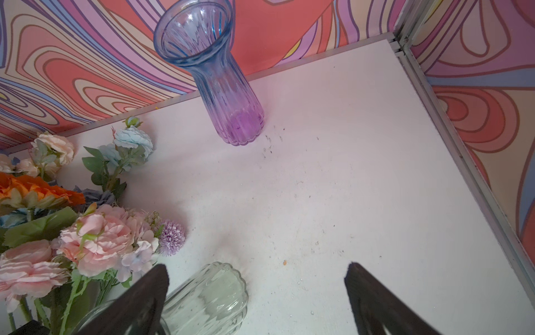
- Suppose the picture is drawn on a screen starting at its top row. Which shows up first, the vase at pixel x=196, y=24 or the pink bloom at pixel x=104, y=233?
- The vase.
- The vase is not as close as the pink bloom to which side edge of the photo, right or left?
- Left.
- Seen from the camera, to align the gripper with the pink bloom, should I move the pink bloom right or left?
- Right.
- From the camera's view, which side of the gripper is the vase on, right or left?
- Left.
